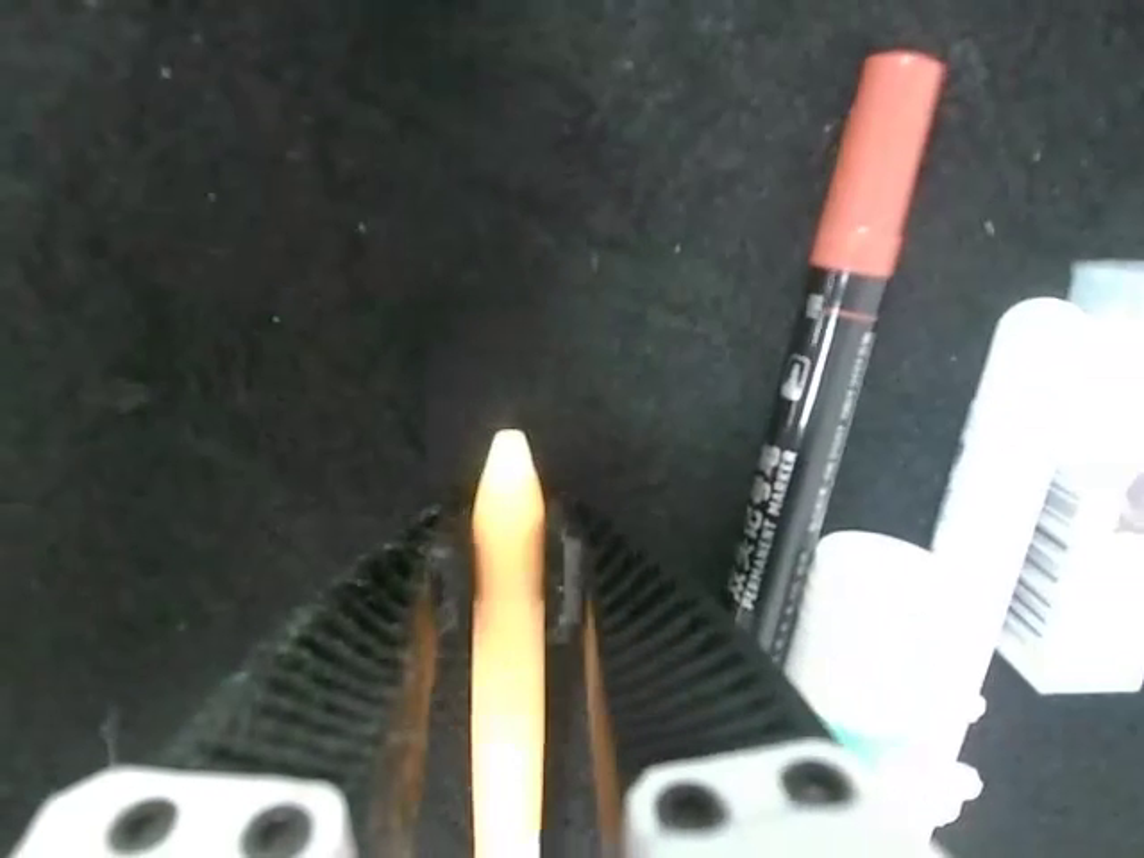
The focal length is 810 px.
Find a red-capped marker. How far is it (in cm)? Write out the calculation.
Location: (826, 374)
Opposite edges: (789, 345), (865, 365)
Size in pixels = √((865 - 789)² + (365 - 345)²) = 79 px
True size ≈ 1.0 cm
Depth = focal length · true size / size in pixels = 810 · 1.0 / 79 = 10.3 cm
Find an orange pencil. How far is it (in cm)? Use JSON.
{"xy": [506, 608], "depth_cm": 12.4}
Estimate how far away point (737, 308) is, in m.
0.113
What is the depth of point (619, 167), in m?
0.108
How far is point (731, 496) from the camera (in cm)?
12.3
